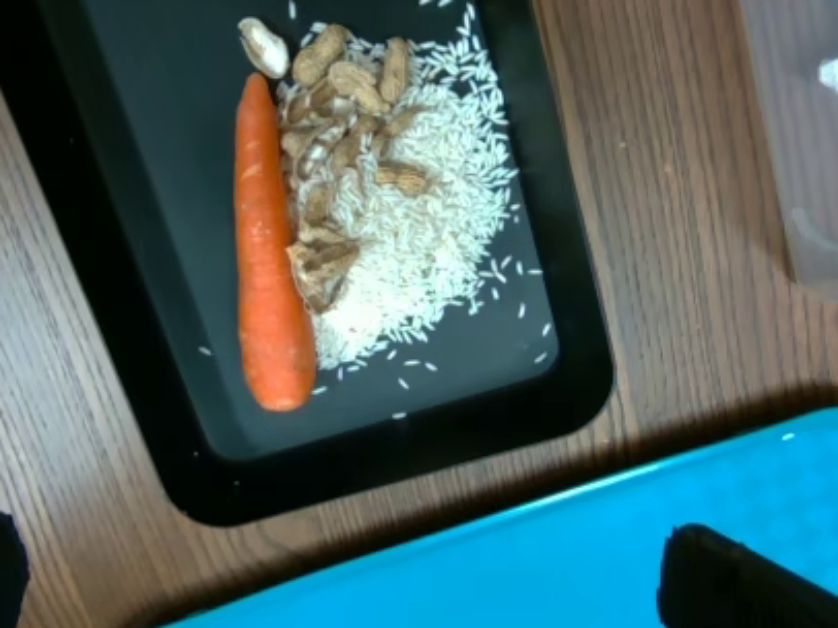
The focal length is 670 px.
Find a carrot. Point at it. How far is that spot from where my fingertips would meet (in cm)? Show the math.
Where the fingertips would meet: at (339, 551), depth ≈ 9.5 cm
Carrot: at (275, 333), depth ≈ 26.8 cm
Ahead = object depth - fingertip depth = 26.8 - 9.5 = 17.3 cm
Right of the fingertips ≈ -2.7 cm
Down from the fingertips ≈ -2.6 cm
Total distance = sqrt(ahead^2 + right^2 + down^2) = sqrt(17.3^2 + (-2.7)^2 + (-2.6)^2) = 17.7 cm
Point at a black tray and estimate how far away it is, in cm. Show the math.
Pixel: (106, 15)
Edges: (65, 239), (551, 108)
Apparent span = sqrt((551 - 65)^2 + (239 - 108)^2) = 503 px
Real span ≈ 19.2 cm
Depth = focal length * real span / apparent span = 670 * 19.2 / 503 = 25.6 cm
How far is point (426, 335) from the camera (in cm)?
29.7
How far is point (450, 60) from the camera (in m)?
0.268
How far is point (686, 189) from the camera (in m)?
0.283
